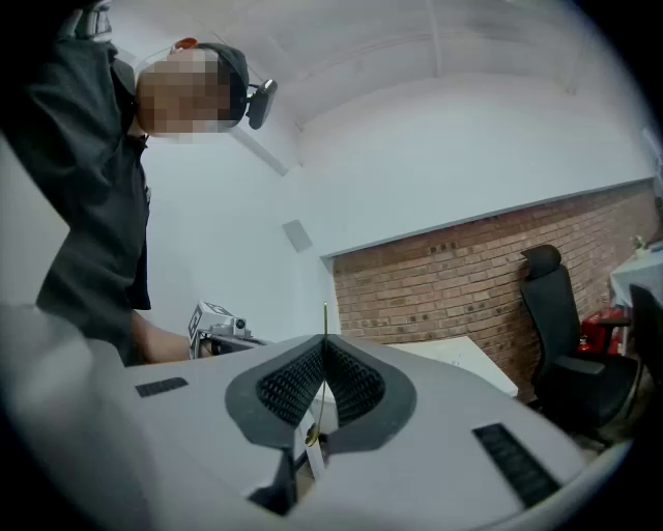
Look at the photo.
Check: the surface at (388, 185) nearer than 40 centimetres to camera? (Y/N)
N

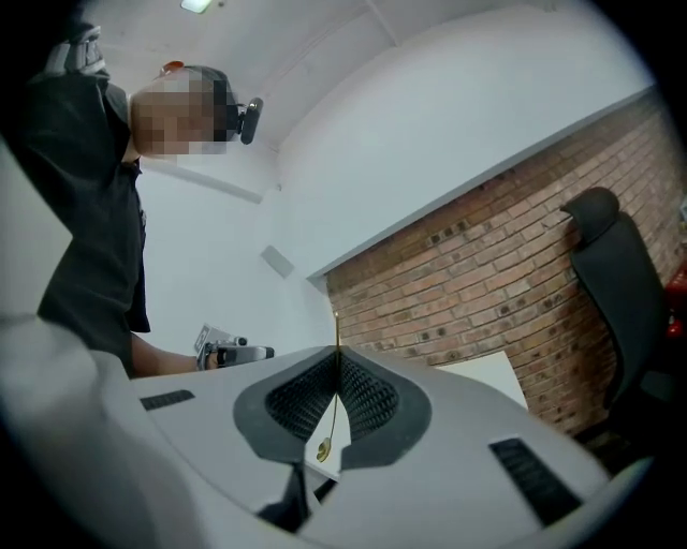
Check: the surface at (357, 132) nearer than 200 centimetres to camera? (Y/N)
Y

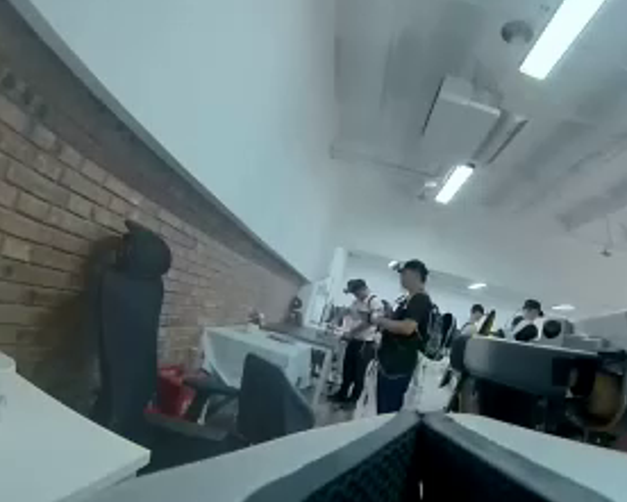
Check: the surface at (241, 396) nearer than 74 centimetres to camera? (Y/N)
N

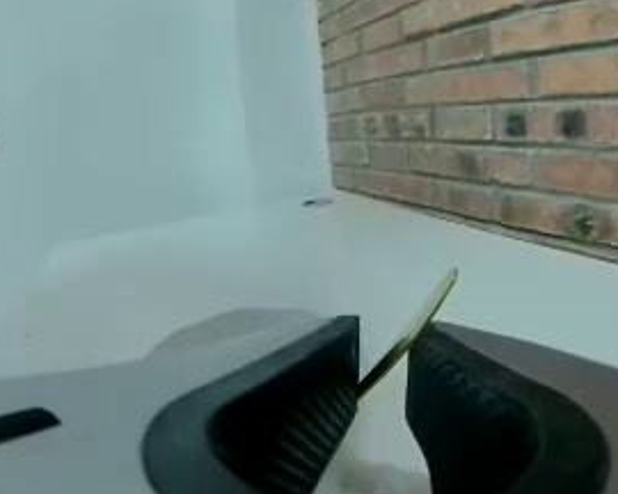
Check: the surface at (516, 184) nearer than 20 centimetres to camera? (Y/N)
N

